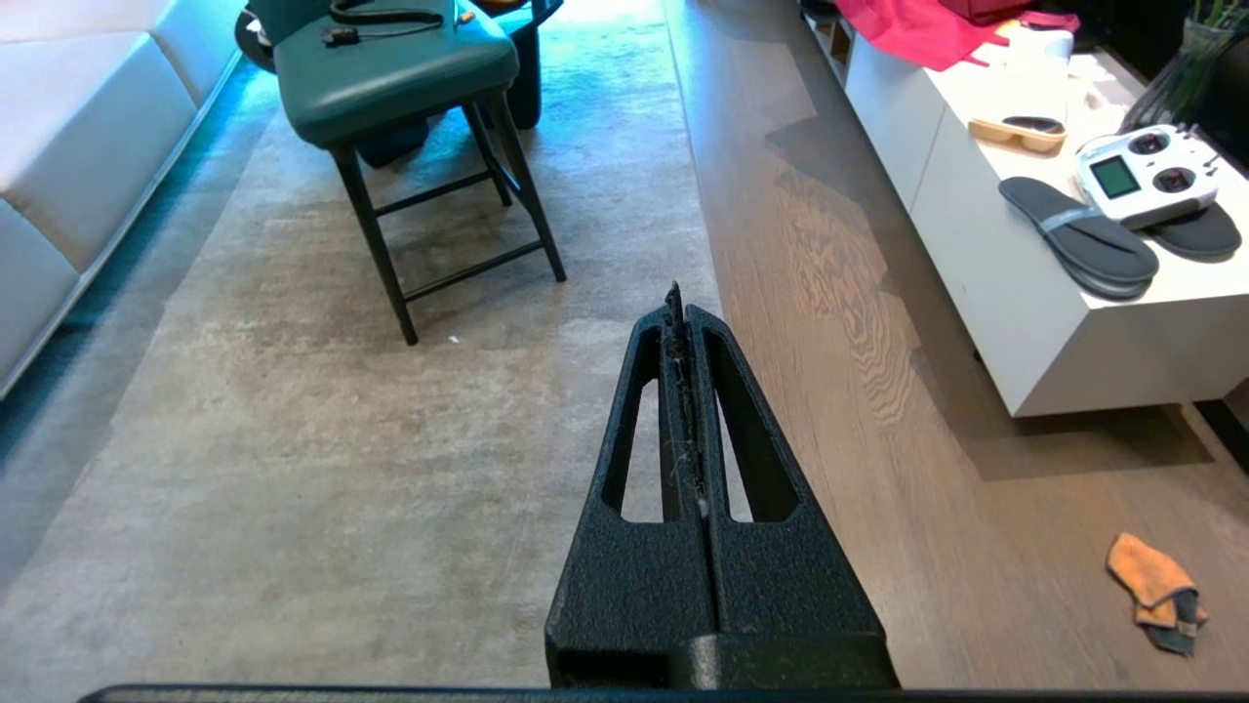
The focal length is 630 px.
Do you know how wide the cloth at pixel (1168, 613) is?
10.0 cm
